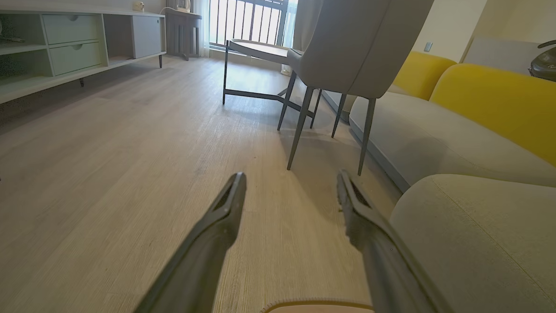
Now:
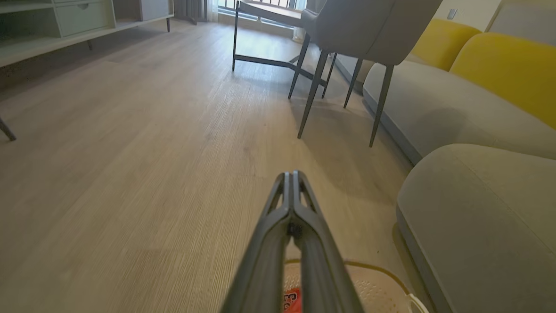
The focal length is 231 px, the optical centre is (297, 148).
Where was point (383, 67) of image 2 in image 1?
[366, 100]
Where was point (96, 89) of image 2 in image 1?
[86, 126]
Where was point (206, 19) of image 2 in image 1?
[198, 55]
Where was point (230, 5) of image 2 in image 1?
[220, 42]
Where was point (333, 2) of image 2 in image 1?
[316, 44]
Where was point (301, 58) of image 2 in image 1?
[289, 91]
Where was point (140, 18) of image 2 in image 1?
[133, 56]
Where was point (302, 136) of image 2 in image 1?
[291, 167]
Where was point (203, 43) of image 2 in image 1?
[195, 78]
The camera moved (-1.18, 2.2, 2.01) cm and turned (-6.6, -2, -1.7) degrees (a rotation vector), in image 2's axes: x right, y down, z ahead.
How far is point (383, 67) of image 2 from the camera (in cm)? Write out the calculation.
Same point in image 1: (366, 100)
Lens distortion: small
With the camera's turn undone = (366, 100) rotated by (6.6, 2, 1.7) degrees = (379, 73)
Shift in y = 73 - 67 = 6 px, too small to triangulate
Depth by eye ~ 152.0 cm
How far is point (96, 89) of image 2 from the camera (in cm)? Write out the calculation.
Same point in image 1: (86, 126)
Lens distortion: too large to triangulate
Depth by eye ~ 112.2 cm
